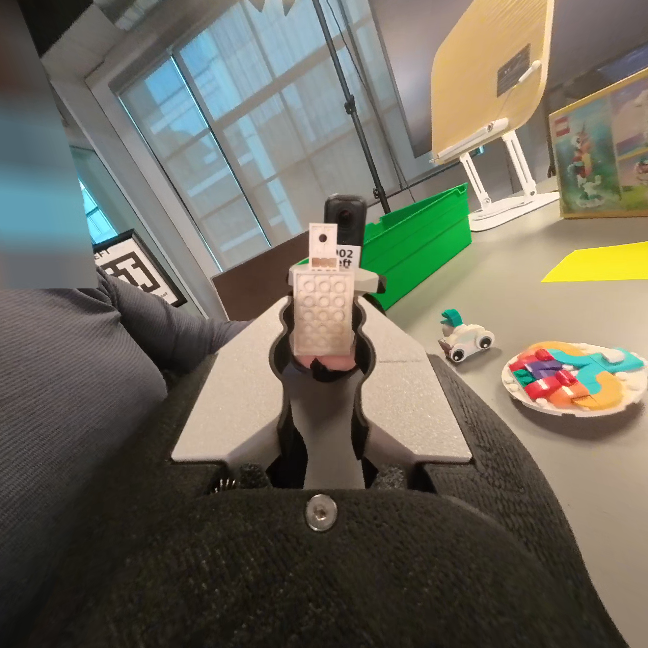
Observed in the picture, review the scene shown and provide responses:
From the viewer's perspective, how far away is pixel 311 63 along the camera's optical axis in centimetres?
246.4

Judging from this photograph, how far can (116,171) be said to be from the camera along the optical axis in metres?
2.74

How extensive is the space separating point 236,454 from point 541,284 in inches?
13.12

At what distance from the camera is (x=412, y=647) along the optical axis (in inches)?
1.44

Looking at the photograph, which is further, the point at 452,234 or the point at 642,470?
the point at 452,234

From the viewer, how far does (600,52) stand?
44.19 inches

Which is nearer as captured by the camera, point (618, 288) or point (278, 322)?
point (278, 322)

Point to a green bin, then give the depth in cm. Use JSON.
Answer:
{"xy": [421, 242], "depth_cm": 41.7}

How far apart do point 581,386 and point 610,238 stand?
26.7 centimetres

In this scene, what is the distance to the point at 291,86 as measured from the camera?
8.406 feet

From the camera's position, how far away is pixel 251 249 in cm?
325.1

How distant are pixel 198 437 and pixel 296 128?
3.29 meters

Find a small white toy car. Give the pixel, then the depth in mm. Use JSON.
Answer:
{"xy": [466, 336], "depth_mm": 224}

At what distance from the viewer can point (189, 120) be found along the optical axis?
279.9cm

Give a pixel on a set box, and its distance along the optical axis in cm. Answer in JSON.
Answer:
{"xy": [603, 158], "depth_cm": 32.0}

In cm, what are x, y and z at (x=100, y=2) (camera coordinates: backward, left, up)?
(-180.6, 148.5, 213.3)

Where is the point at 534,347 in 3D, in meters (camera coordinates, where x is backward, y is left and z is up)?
(-0.187, -0.144, -0.016)

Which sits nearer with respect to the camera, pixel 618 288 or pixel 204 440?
pixel 204 440

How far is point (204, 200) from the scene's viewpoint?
3099 millimetres

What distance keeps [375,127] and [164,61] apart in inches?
83.74
